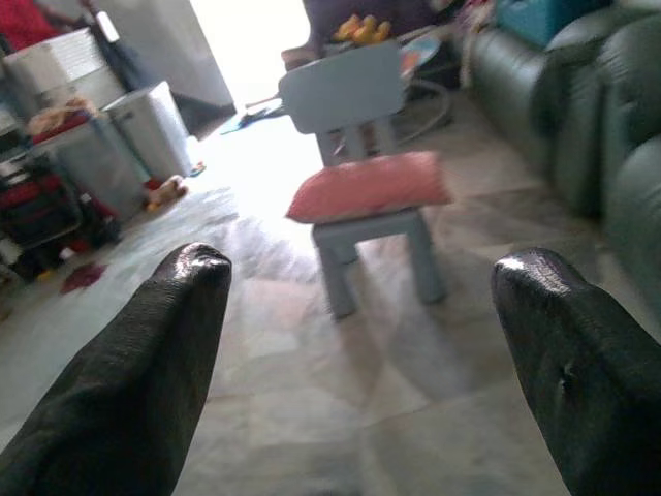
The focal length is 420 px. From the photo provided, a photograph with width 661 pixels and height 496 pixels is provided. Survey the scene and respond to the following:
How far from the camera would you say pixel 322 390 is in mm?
1064

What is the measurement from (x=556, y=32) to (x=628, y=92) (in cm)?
40.0

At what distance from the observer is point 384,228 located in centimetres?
106.9

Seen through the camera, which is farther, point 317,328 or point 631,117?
point 317,328

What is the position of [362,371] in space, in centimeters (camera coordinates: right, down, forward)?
(6.8, 31.4, 107.6)

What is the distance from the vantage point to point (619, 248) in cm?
94.2

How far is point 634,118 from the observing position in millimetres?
846

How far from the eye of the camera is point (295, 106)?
3.980ft

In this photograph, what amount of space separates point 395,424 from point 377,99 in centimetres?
83.5

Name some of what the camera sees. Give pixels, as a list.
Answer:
- storage bins [104,145]

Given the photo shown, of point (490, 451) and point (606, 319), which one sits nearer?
point (606, 319)

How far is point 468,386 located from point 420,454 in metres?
0.185

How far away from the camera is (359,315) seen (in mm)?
1244

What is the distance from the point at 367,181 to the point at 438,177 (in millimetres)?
183

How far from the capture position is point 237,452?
0.993 m

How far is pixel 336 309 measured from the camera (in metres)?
1.249

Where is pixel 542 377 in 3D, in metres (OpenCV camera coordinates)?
(0.039, 0.025, 0.080)

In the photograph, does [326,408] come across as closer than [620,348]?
No
